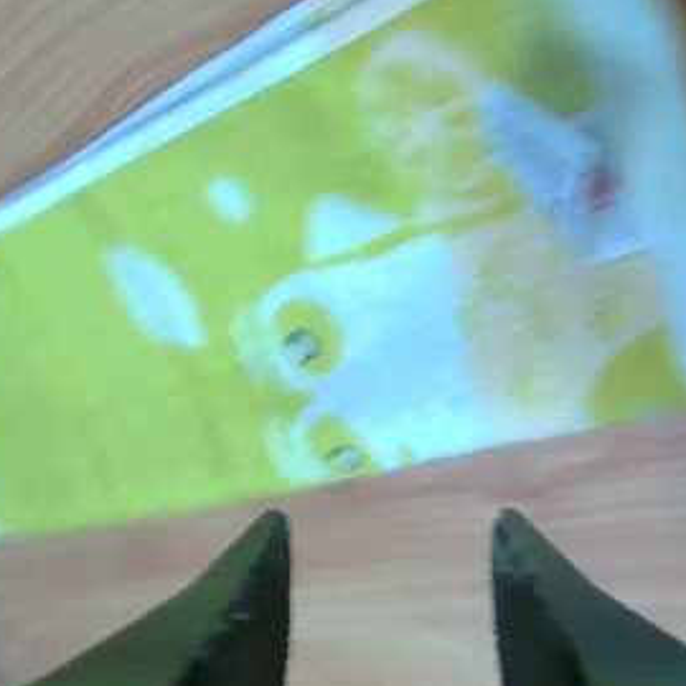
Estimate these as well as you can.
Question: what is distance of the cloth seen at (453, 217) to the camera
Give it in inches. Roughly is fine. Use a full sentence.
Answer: From the lens, the cloth seen at (453, 217) is about 9 inches away.

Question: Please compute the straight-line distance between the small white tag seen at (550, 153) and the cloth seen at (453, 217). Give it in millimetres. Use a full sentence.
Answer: A string stretched from the small white tag seen at (550, 153) to the cloth seen at (453, 217) would measure 33 millimetres.

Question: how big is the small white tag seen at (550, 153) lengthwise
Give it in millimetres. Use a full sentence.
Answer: The estimated length of the small white tag seen at (550, 153) is 47 millimetres.

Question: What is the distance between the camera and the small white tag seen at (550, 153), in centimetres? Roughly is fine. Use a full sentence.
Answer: The depth of the small white tag seen at (550, 153) is 21 centimetres.

